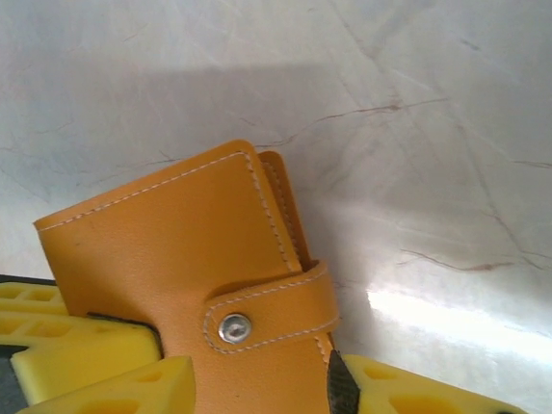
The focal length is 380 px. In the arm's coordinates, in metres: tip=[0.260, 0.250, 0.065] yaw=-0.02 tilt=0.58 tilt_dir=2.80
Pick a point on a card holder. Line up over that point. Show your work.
Card holder: at (175, 249)
Going straight down, the gripper lands at: (313, 322)
Gap right in the image ~ -0.035 m
Gap up in the image ~ 0.023 m
Image right, in the arm's axes = (cos(yaw), sin(yaw)) = (cos(-0.02), sin(-0.02)) = (1.000, -0.020)
Image up, in the arm's axes = (-sin(yaw), cos(yaw)) = (0.020, 1.000)
Move = gap right * image right + gap up * image up = -0.035 * (1.000, -0.020) + 0.023 * (0.020, 1.000) = (-0.035, 0.024) m
Target = tip + move = (0.260, 0.250) + (-0.035, 0.024) = (0.225, 0.274) m
Length of the move = sqrt((-0.035)**2 + 0.024**2) = 0.042 m
Lined up to begin with (within 0.02 m)? 0.042 >= 0.02, so no
